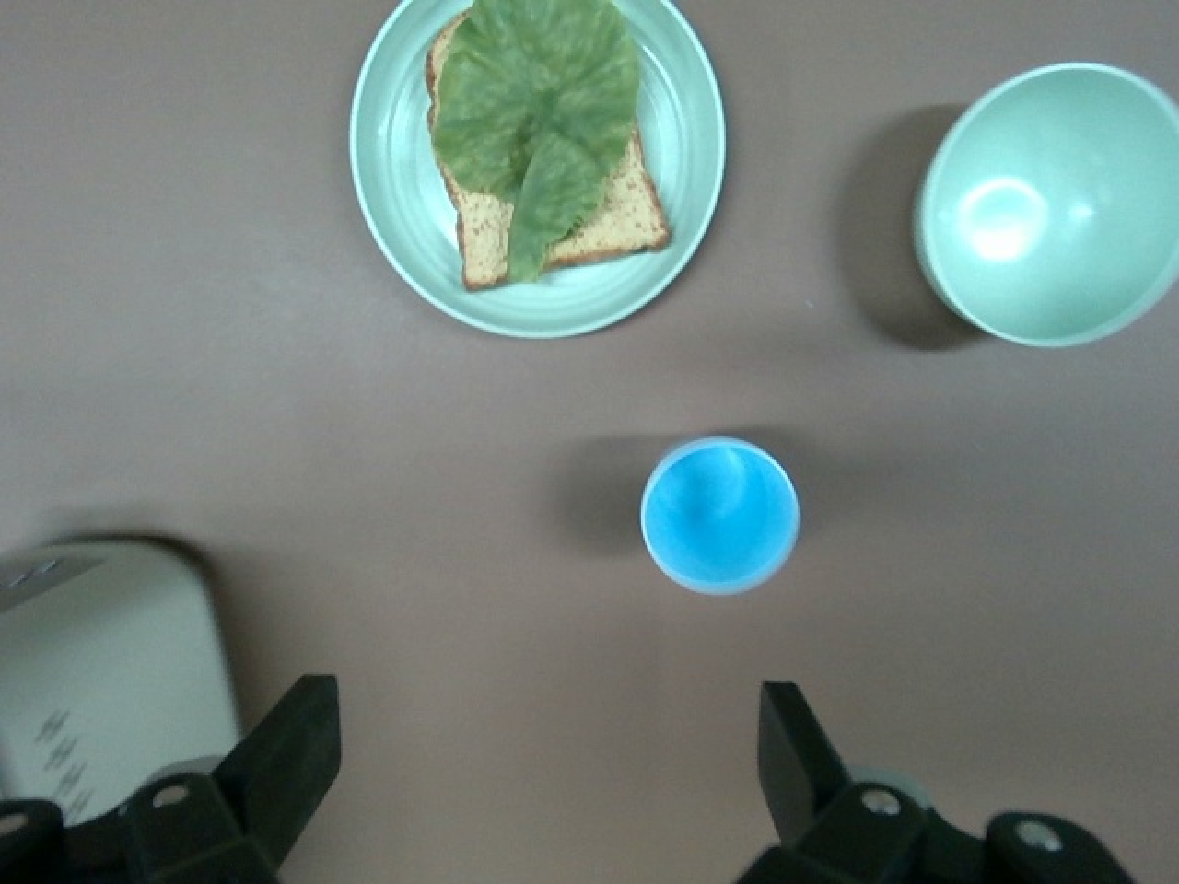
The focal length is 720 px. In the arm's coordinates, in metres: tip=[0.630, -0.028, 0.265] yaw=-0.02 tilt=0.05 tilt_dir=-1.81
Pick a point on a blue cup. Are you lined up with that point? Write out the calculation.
Blue cup: at (719, 516)
Spot straight below the gripper: (583, 489)
Offset right in the image ≈ 0.082 m
Offset up in the image ≈ -0.017 m
Image right, in the arm's axes = (cos(yaw), sin(yaw)) = (cos(-0.02), sin(-0.02)) = (1.000, -0.020)
Image up, in the arm's axes = (-sin(yaw), cos(yaw)) = (0.020, 1.000)
Move = offset right × image right + offset up × image up = 0.082 × (1.000, -0.020) + (-0.017) × (0.020, 1.000) = (0.082, -0.019) m
New position = tip + move = (0.630, -0.028) + (0.082, -0.019) = (0.712, -0.047) m
Distance to move = √(0.082² + (-0.019)²) = 0.084 m
Lined up (within 0.02 m)? 0.084 ≥ 0.02, so no
